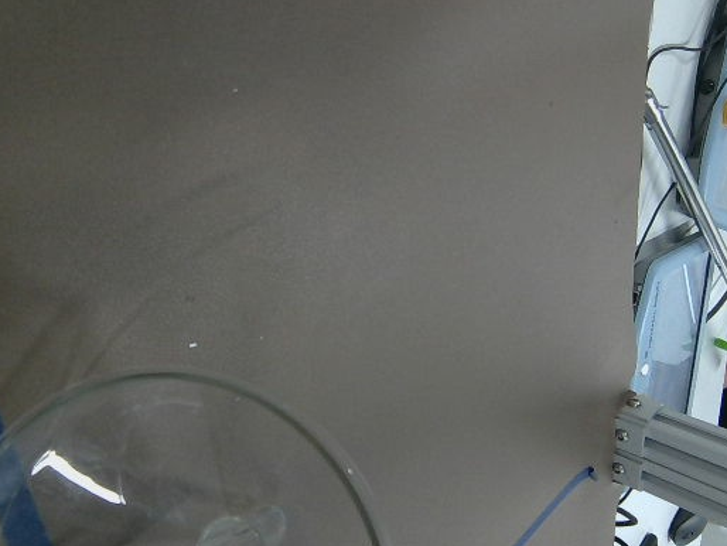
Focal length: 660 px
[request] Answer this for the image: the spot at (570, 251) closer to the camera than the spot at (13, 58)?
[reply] No.
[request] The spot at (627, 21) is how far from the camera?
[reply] That's 37.5 centimeters.
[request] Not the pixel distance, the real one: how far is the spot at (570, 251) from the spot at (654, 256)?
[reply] 40.1 centimeters or so.
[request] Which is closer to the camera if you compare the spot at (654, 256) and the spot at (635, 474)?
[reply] That would be the spot at (635, 474).
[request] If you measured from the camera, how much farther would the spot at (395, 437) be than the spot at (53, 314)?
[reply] By about 12.7 centimeters.
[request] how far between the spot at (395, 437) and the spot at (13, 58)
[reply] About 21.6 centimeters.
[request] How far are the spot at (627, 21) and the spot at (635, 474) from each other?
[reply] They're about 31.6 centimeters apart.
